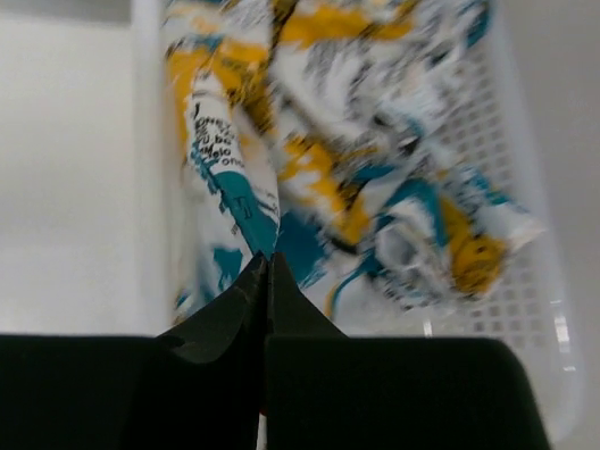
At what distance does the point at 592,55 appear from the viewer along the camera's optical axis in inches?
11.79

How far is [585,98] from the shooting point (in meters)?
0.306

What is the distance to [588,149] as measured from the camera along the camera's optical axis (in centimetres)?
30.8

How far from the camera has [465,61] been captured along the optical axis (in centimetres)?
29.2

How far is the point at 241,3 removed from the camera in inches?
9.99

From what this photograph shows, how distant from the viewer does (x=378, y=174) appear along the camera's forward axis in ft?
1.081

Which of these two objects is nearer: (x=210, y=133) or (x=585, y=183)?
(x=210, y=133)

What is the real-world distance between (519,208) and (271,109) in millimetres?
179

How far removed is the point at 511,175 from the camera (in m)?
0.316

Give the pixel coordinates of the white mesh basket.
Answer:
(516, 286)

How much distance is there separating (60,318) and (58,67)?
17.1cm

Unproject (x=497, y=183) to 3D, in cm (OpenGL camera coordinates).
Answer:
(14.2, 3.0, -32.3)

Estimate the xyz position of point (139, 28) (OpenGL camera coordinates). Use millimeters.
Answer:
(-79, 97, -213)

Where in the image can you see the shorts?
(368, 105)

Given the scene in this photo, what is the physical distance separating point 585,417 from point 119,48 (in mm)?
428

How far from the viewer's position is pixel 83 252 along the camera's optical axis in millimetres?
283

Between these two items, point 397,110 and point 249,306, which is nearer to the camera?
point 249,306

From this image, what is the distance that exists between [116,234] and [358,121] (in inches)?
7.02
